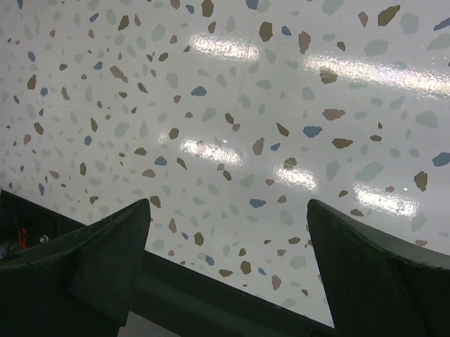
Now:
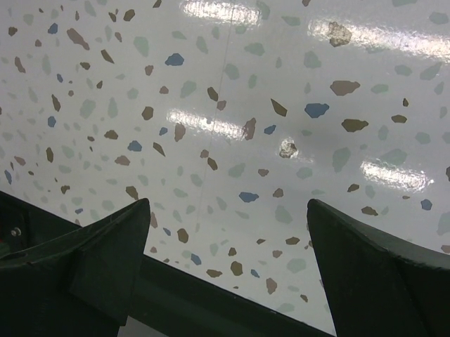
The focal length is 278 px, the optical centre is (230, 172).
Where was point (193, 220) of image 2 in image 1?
[208, 224]
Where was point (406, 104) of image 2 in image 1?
[380, 127]
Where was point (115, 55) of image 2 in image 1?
[149, 87]
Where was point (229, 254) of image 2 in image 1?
[239, 254]
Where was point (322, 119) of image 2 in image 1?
[317, 139]
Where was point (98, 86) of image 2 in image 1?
[133, 111]
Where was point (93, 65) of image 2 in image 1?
[130, 94]
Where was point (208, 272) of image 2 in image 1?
[220, 271]
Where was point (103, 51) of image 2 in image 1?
[139, 84]
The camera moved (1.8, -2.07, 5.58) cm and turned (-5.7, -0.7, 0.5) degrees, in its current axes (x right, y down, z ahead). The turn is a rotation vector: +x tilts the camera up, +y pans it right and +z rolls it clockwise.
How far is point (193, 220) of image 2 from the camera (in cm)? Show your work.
Same point in image 1: (208, 224)
Lens distortion: small
Corrected for the turn = (208, 224) rotated by (5.7, 0.7, -0.5) degrees = (212, 196)
Disparity in y = 196 - 220 = -24 px
Pixels from centre = 196 - 172 = 24 px
Depth = (focal length · move down - pixels from centre · move ahead) / disparity = (278 · (-2.07) - 24 · 5.58) / (-24) = (-575.46 - 133.92) / (-24) = -709.38 / (-24) = 29.6 cm
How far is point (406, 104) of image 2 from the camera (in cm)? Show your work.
Same point in image 1: (380, 127)
Lens distortion: small
Corrected for the turn = (380, 127) rotated by (5.7, 0.7, -0.5) degrees = (387, 96)
Disparity in x = 387 - 406 = -19 px
Pixels from centre = 387 - 230 = 157 px
Depth = (focal length · move right - pixels from centre · move ahead) / disparity = (278 · 1.8 - 157 · 5.58) / (-19) = (500.4 - 876.06) / (-19) = -375.66 / (-19) = 19.8 cm
